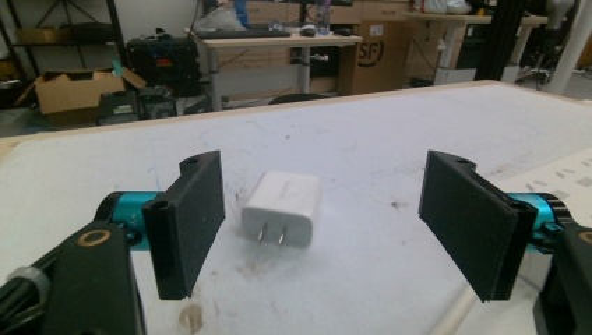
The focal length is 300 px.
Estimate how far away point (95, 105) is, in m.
1.99
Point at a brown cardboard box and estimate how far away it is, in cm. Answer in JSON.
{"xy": [373, 60], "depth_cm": 261.0}
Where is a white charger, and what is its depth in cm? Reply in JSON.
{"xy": [279, 210], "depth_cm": 18.9}
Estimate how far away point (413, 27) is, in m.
2.61
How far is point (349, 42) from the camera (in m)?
1.56
